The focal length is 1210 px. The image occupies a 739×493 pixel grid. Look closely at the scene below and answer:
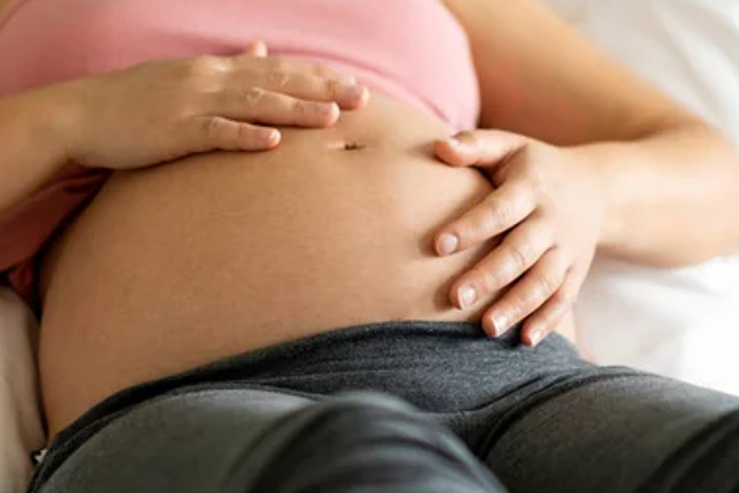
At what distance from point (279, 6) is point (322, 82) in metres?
0.16

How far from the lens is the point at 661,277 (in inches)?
40.8

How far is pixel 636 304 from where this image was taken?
1.02 metres

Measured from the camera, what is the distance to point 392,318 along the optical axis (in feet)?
2.49

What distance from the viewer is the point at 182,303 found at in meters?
0.76

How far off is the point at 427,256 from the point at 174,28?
313 mm

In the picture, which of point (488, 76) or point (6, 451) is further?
point (488, 76)

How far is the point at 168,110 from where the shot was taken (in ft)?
2.72

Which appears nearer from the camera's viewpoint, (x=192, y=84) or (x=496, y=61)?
(x=192, y=84)

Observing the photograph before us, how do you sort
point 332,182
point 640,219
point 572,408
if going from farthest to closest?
point 640,219
point 332,182
point 572,408

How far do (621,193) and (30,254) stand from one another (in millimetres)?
456

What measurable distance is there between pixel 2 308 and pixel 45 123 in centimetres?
16

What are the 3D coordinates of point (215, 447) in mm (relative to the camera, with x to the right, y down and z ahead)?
(-68, 89, 537)

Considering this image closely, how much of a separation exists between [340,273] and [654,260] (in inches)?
14.1

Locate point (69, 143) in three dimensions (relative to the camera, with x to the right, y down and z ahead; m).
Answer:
(-0.21, -0.07, 0.85)

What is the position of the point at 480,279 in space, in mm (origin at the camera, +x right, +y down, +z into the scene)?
(71, 21, 771)

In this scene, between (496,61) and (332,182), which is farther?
(496,61)

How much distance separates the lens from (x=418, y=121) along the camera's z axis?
888mm

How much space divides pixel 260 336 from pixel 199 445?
0.63ft

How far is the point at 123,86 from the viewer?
0.86 m

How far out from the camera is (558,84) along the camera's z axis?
1.07m

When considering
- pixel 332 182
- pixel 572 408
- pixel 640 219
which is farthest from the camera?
pixel 640 219

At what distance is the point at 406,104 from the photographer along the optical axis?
954mm
